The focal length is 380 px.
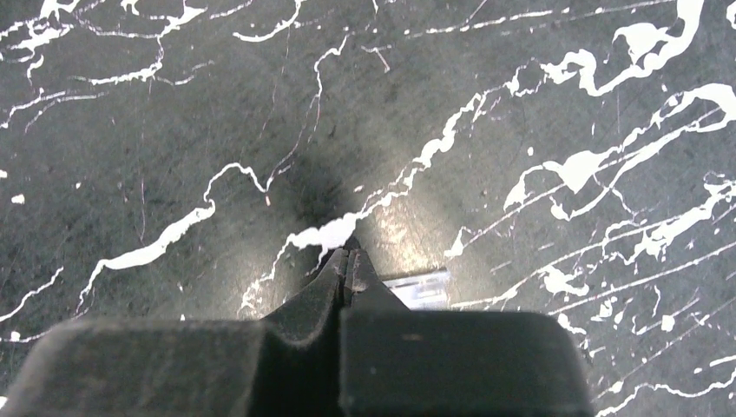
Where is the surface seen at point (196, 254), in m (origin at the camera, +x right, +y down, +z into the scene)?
(-0.068, 0.017, 0.149)

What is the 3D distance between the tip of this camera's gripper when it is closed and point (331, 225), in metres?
0.01

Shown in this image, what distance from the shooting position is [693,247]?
0.541 ft

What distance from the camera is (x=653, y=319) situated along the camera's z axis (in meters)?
0.17

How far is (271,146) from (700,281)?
19.6 cm

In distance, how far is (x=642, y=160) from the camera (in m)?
0.16

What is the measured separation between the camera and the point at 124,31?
0.14m

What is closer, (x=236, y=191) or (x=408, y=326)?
(x=408, y=326)

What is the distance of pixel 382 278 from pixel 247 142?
0.252ft

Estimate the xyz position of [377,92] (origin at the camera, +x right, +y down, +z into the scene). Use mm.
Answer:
(4, -48, 152)

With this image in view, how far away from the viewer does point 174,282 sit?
5.86 inches

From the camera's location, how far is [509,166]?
157mm

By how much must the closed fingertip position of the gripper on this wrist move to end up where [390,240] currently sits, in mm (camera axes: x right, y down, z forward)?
(17, -6, 5)

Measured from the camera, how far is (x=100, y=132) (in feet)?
0.47

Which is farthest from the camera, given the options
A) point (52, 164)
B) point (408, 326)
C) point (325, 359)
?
point (52, 164)

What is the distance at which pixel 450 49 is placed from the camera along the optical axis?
0.15 m

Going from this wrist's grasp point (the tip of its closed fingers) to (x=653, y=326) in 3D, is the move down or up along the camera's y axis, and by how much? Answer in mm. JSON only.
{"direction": "down", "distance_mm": 33}

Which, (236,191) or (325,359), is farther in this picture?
(236,191)

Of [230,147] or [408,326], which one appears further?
[230,147]

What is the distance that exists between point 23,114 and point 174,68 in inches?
2.32

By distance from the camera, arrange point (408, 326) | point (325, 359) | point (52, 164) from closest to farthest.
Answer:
point (408, 326) < point (325, 359) < point (52, 164)

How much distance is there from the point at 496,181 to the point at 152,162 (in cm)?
13.8

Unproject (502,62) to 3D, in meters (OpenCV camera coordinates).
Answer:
(0.056, -0.062, 0.155)

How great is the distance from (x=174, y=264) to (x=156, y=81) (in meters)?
0.07

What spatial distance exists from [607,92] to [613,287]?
0.08 meters

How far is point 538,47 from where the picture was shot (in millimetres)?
156

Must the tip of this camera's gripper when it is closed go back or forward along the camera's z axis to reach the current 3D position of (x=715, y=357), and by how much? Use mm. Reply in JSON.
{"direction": "forward", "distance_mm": 19}
